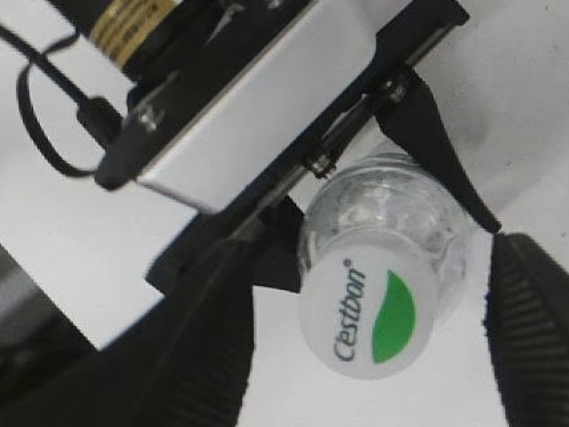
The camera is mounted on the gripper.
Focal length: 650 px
- Is the gripper going to be short of the cap seen at (366, 315) even after moving 0.06 metres in the direction it points? True or false?
- false
- how much do i slide the jaws over and up or down so they're lined up on the cap seen at (366, 315)
(in metres)
- left: 0.001 metres / down: 0.032 metres
